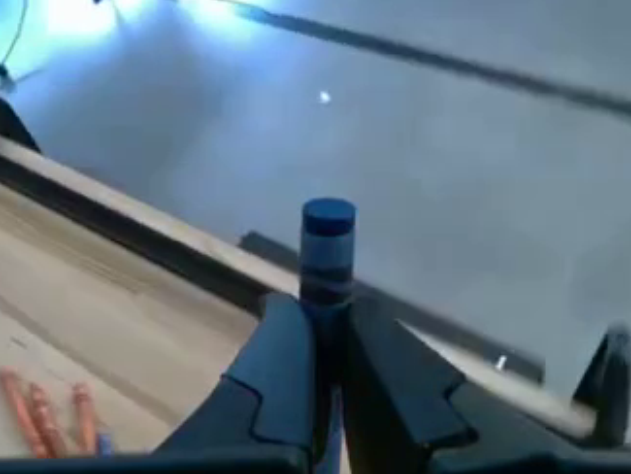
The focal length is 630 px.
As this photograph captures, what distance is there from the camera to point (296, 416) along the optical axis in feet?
0.216

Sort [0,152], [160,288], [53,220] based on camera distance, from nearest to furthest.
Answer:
1. [160,288]
2. [53,220]
3. [0,152]

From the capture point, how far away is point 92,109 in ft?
6.688

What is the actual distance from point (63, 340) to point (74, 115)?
5.701 ft

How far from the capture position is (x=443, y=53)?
2023mm

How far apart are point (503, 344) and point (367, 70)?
1.004 metres

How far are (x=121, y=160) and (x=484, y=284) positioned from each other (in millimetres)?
1105

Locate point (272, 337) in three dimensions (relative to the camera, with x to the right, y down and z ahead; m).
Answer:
(-0.006, 0.014, 0.087)

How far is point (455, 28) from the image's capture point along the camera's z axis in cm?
209.3

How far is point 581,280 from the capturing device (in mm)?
1478

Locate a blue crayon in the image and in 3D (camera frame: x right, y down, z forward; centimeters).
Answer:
[327, 237], at (0.2, 0.0, 9.8)

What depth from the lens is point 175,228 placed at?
51.0cm

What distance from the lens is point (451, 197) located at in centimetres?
165.9

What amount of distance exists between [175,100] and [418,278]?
101.7 centimetres

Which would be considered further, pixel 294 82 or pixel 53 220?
pixel 294 82

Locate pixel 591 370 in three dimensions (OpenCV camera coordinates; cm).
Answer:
(17.3, 8.4, 40.8)

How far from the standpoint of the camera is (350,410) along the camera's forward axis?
3.55 inches

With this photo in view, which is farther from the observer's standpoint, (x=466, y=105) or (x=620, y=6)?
(x=620, y=6)
